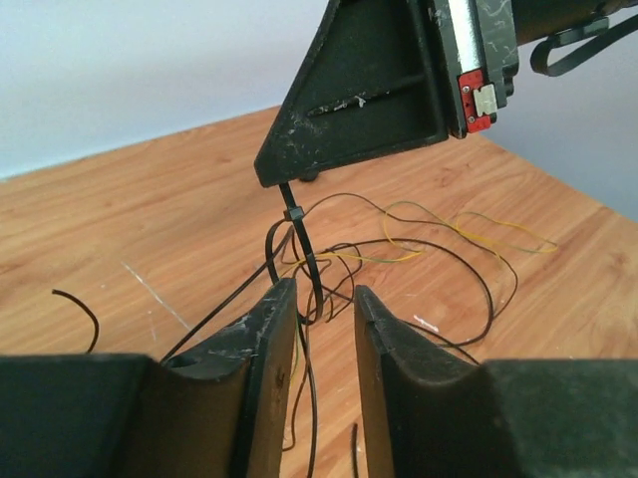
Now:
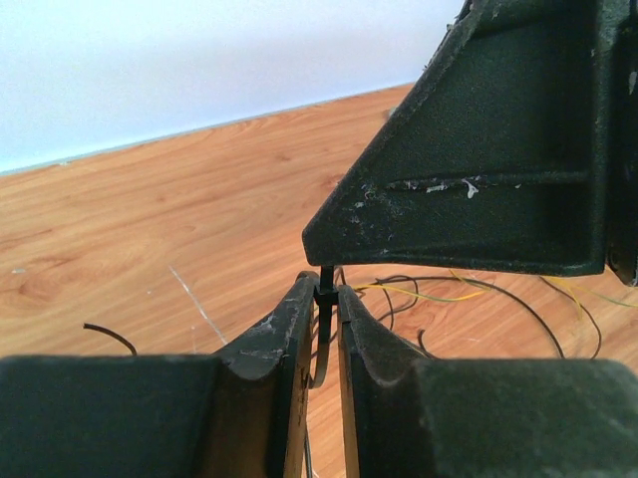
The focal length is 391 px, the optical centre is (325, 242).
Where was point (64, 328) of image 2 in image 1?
[18, 326]
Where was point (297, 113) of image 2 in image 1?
[234, 121]
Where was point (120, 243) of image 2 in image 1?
[69, 246]
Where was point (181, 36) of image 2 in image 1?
[115, 52]
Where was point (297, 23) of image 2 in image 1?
[225, 38]
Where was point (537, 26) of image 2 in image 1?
moved
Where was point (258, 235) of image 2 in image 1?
[206, 227]
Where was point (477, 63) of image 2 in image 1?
moved
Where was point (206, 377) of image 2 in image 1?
on the gripper
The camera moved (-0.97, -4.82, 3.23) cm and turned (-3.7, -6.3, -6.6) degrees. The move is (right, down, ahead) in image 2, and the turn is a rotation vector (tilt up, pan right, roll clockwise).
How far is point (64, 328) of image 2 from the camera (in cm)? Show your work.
Match in image 1: (18, 326)
Lens distortion: small
With the camera's turn undone = (18, 326) rotated by (3.7, 6.3, 6.6) degrees = (79, 264)
Disparity in y = 264 - 328 = -64 px
Pixels from centre = 264 - 242 = 22 px
Depth = (focal length * move down - pixels from centre * move ahead) / disparity = (391 * (-4.82) - 22 * 3.23) / (-64) = (-1884.62 - 71.06) / (-64) = -1955.68 / (-64) = 30.6 cm
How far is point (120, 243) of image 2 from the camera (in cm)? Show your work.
Match in image 1: (69, 246)
Lens distortion: small
With the camera's turn undone = (69, 246) rotated by (3.7, 6.3, 6.6) degrees = (128, 196)
Disparity in y = 196 - 243 = -47 px
Pixels from centre = 196 - 242 = -46 px
Depth = (focal length * move down - pixels from centre * move ahead) / disparity = (391 * (-4.82) - (-46) * 3.23) / (-47) = (-1884.62 - (-148.58)) / (-47) = -1736.04 / (-47) = 36.9 cm
